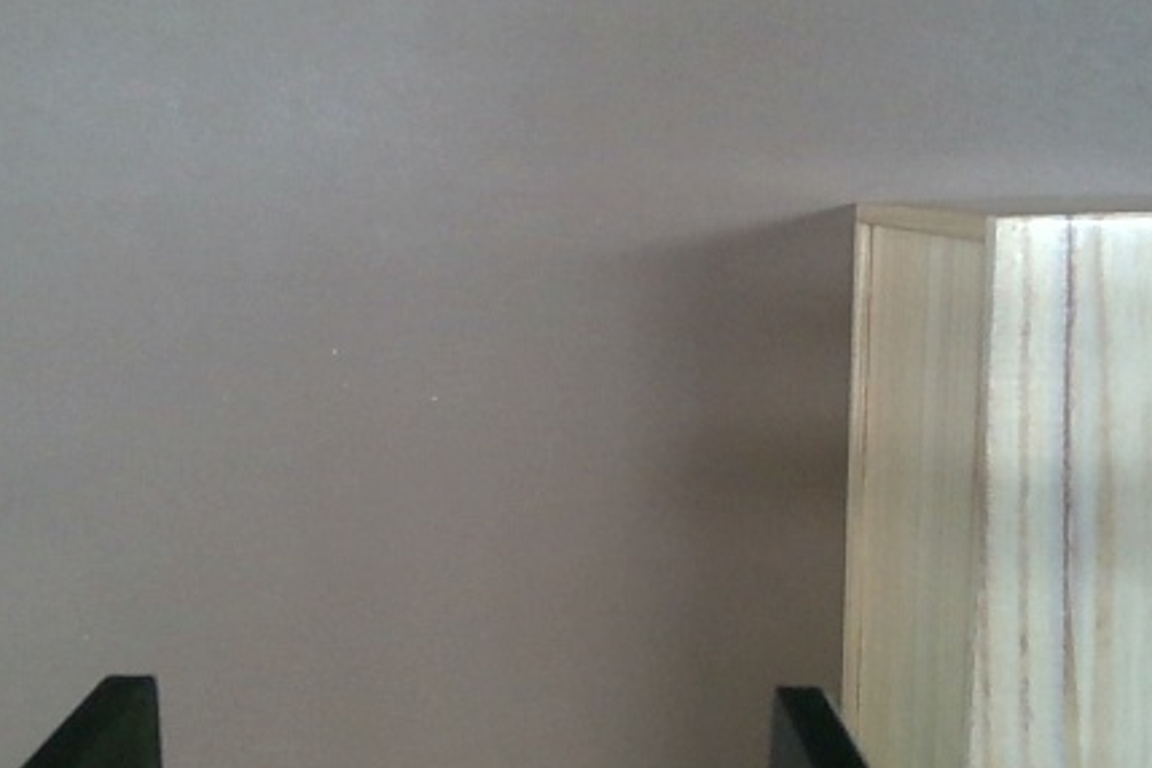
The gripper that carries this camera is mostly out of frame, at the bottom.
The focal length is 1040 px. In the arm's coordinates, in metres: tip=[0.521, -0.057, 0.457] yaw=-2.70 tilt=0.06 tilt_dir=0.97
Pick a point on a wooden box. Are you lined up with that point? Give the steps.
Wooden box: pixel (1118, 500)
Going straight down, the gripper lands at: (556, 364)
Error right in the picture ≈ 0.227 m
Error up in the picture ≈ -0.030 m
Picture right, in the arm's axes = (cos(yaw), sin(yaw)) = (cos(-2.70), sin(-2.70)) = (-0.904, -0.427)
Picture up, in the arm's axes = (-sin(yaw), cos(yaw)) = (0.427, -0.904)
Move = error right * picture right + error up * picture up = 0.227 * (-0.904, -0.427) + (-0.030) * (0.427, -0.904) = (-0.218, -0.070) m
New position = tip + move = (0.521, -0.057) + (-0.218, -0.070) = (0.303, -0.127) m
Length of the move = sqrt((-0.218)^2 + (-0.070)^2) = 0.229 m
Lined up (within 0.02 m)? 0.229 >= 0.02, so no
